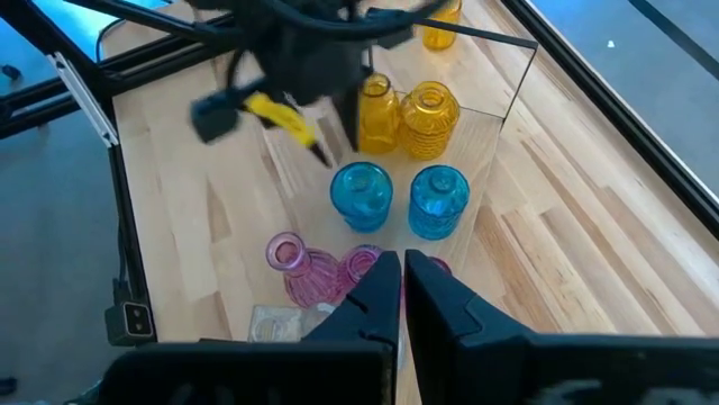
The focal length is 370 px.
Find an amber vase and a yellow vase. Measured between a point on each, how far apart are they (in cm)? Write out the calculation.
Amber vase: at (438, 38), depth ≈ 61.9 cm
Yellow vase: at (430, 106), depth ≈ 42.1 cm
Difference across the image ≈ 17.4 cm
Depth difference = 61.9 − 42.1 = 19.8 cm
Total distance = √(difference across the image² + depth difference²) = √(17.4² + 19.8²) = 26.4 cm
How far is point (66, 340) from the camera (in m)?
1.325
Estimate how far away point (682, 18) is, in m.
1.707
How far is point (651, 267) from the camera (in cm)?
46.7
